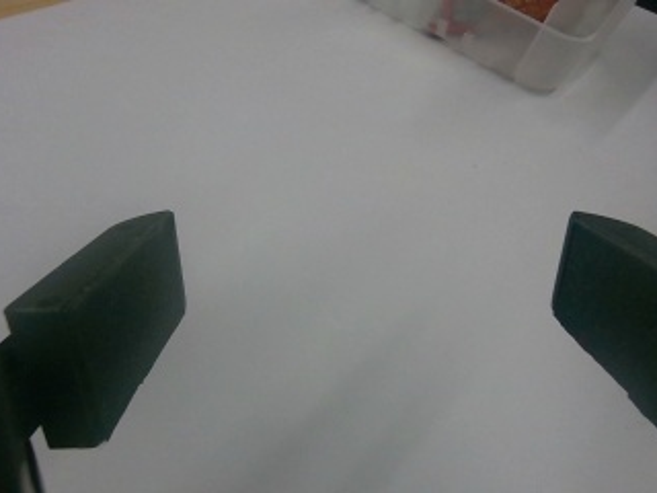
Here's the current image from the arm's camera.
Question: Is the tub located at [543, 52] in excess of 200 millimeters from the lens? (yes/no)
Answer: Yes

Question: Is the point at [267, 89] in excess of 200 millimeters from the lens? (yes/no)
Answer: Yes

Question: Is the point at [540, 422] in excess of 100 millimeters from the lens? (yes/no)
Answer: Yes

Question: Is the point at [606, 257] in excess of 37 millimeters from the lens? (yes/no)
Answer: Yes

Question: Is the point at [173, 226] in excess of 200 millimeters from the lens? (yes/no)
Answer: No

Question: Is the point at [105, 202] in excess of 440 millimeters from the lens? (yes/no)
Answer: No

